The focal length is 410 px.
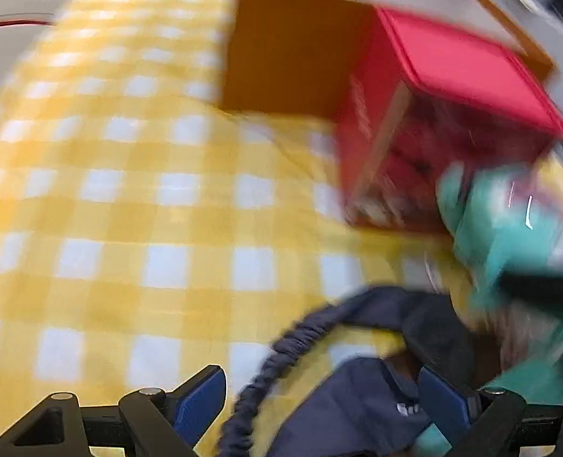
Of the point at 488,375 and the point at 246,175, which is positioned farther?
the point at 246,175

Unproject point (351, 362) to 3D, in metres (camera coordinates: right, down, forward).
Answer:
(0.036, 0.069, 0.199)

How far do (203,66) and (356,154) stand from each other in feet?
0.653

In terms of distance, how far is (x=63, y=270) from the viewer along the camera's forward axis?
220 millimetres

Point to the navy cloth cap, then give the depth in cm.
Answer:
(352, 413), 17.4 cm

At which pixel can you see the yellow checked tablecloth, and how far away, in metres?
(113, 216), 0.250 metres

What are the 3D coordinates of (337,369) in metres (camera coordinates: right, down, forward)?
(0.028, 0.071, 0.195)

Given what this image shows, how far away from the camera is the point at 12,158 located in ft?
0.883

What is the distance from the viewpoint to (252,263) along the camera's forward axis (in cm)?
24.3

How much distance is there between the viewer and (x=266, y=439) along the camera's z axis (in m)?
0.179

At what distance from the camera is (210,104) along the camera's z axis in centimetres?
33.4

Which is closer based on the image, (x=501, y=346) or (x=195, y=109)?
(x=501, y=346)

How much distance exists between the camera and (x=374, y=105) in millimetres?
240

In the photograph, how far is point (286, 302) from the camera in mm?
229

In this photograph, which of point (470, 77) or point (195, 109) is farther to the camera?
point (195, 109)

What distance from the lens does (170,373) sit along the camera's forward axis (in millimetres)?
193

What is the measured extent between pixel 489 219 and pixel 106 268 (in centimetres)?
20.7

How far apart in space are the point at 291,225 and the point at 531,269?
0.518ft

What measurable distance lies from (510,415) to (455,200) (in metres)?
0.139
